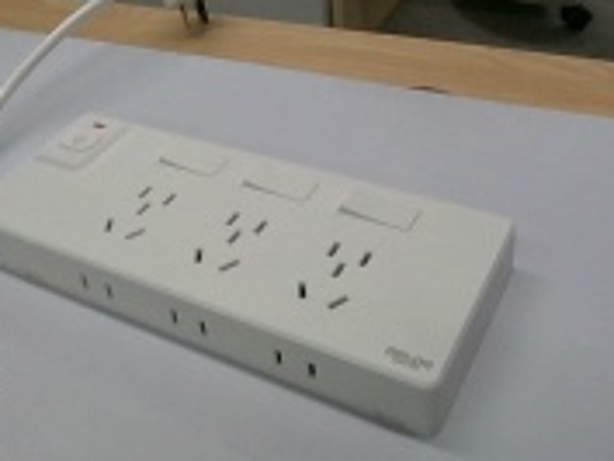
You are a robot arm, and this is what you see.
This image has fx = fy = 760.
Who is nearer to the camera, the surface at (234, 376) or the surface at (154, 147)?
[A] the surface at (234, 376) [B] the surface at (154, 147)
[A] the surface at (234, 376)
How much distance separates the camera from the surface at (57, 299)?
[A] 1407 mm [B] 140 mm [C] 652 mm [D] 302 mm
[D] 302 mm
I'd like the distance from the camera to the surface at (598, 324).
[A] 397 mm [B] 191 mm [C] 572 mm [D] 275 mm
[D] 275 mm
